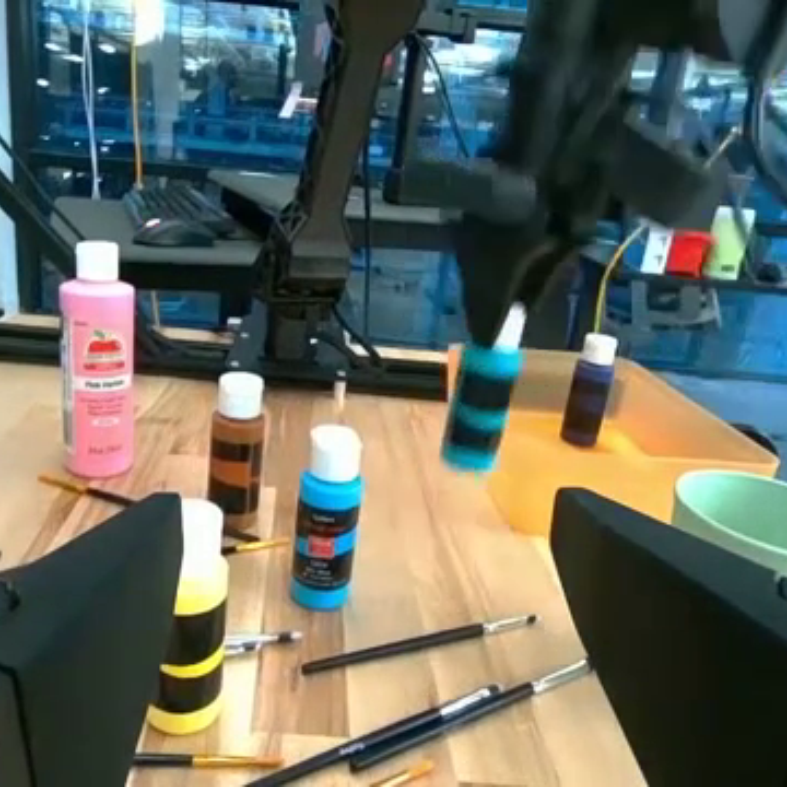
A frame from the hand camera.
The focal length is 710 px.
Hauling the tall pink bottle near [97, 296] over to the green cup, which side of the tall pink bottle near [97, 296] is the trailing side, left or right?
left
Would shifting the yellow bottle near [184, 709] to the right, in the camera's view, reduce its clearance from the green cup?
yes
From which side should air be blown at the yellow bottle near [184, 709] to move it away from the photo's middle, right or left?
right
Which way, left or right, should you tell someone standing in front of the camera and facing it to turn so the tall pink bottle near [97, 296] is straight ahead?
right
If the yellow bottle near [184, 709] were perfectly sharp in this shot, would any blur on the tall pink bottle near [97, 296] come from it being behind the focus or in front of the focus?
behind the focus
